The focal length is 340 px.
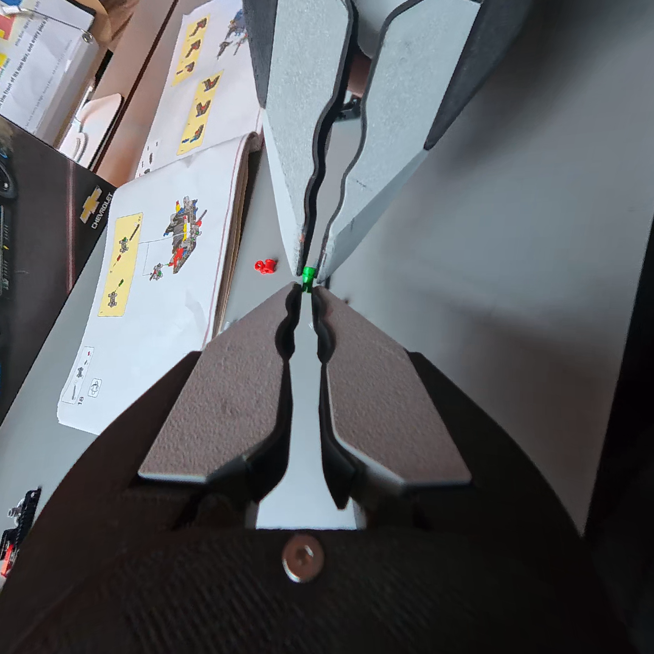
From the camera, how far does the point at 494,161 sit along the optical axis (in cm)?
18.5

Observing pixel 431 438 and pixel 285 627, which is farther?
pixel 431 438

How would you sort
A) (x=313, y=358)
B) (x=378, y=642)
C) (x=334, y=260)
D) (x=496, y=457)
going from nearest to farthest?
(x=378, y=642) < (x=496, y=457) < (x=334, y=260) < (x=313, y=358)

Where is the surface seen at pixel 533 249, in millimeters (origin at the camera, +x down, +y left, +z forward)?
(-37, -95, 164)

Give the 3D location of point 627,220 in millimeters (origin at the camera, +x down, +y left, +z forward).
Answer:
(-45, -125, 151)

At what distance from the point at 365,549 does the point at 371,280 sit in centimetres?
16.1

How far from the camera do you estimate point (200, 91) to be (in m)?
0.361

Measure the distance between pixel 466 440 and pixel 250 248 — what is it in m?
0.222

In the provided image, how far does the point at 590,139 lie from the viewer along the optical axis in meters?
0.166

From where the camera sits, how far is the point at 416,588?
4.9 cm

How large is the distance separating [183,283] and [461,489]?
10.20 inches

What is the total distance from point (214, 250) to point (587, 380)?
23.9 centimetres

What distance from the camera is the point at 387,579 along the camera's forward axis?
0.161ft

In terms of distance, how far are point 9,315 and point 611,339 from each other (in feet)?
1.640

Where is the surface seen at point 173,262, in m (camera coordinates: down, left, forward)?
(-0.057, 0.134, 0.288)

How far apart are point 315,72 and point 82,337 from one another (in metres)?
0.353

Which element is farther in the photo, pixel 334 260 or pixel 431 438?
pixel 334 260

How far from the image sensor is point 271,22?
0.111 metres

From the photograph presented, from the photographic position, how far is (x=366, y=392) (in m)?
0.084

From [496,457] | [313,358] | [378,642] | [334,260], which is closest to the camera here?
[378,642]

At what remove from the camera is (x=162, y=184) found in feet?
1.060

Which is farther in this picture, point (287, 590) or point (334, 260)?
point (334, 260)

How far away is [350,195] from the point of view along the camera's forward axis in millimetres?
126
